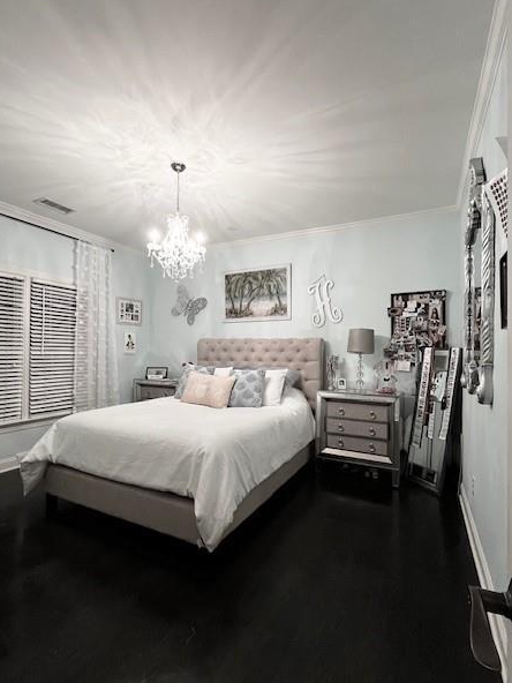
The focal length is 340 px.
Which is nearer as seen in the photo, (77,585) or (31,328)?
(77,585)

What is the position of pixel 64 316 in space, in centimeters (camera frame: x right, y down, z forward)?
(-229, -29, 406)

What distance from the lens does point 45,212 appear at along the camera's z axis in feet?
12.1

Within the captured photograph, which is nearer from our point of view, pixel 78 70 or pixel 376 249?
pixel 78 70

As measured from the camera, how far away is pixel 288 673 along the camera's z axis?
1.31 m

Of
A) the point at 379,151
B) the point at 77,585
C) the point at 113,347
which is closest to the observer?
the point at 77,585

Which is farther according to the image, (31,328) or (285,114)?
(31,328)

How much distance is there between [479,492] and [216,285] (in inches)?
146

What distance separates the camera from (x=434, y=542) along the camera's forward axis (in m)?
2.21

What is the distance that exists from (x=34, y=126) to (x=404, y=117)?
2.41 meters

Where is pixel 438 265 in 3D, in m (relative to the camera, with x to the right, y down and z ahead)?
(1.90, -0.78, 3.60)

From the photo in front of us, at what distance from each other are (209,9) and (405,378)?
3.37 meters

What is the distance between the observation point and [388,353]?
376cm

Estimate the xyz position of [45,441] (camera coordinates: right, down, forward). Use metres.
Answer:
(-1.61, 0.77, 2.58)

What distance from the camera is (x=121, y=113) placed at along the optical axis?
7.12ft

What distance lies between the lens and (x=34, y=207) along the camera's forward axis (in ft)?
11.7

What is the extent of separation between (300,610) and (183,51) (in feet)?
9.28

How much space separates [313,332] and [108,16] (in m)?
3.23

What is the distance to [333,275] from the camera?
410 cm

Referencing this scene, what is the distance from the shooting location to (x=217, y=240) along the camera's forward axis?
4599 mm

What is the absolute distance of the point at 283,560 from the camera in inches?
80.2

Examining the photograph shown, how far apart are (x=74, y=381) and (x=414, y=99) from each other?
4236 millimetres

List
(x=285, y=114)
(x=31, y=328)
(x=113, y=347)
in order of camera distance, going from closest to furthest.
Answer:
1. (x=285, y=114)
2. (x=31, y=328)
3. (x=113, y=347)
